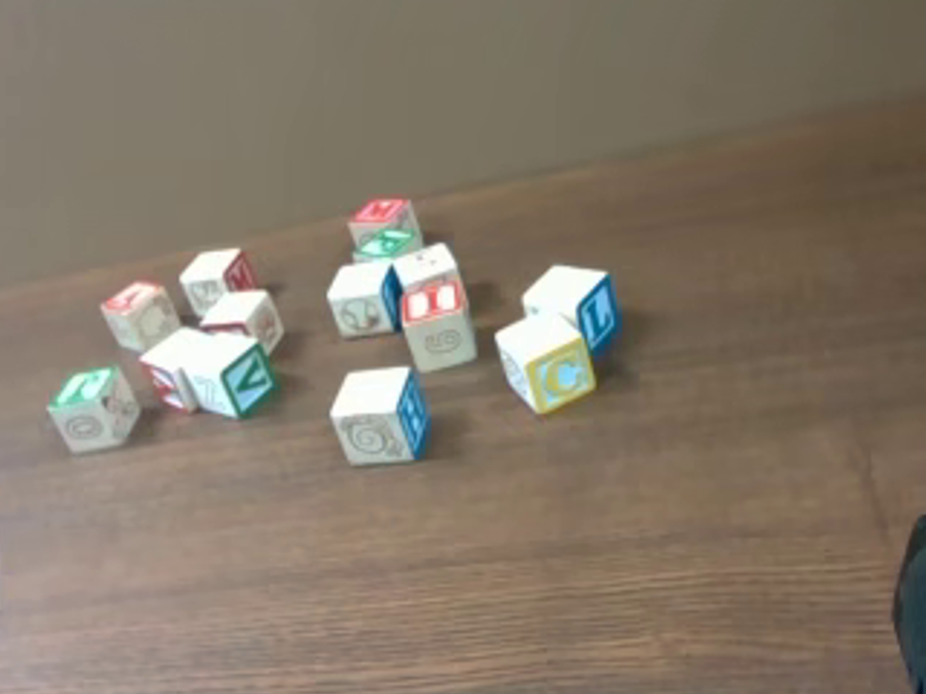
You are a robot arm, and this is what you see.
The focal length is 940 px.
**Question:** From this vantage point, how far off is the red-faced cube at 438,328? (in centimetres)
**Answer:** Approximately 44.8 centimetres

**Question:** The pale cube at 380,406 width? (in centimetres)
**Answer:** Approximately 3.9 centimetres

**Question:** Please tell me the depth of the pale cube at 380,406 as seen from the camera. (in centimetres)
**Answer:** Approximately 39.3 centimetres

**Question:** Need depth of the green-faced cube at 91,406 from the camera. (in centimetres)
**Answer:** Approximately 47.0 centimetres

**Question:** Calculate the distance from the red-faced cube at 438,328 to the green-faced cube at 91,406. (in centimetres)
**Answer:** Approximately 18.1 centimetres

